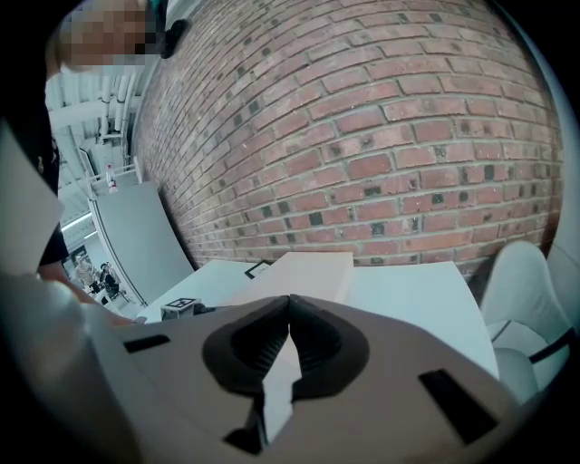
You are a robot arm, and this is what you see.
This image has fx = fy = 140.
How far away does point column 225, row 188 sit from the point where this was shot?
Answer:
56 cm.
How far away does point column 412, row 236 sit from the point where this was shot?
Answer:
31 cm.
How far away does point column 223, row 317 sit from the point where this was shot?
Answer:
7 cm.
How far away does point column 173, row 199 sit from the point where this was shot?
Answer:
86 cm.
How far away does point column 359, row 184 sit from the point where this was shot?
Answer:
33 cm.
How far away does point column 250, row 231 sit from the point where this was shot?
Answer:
59 cm.
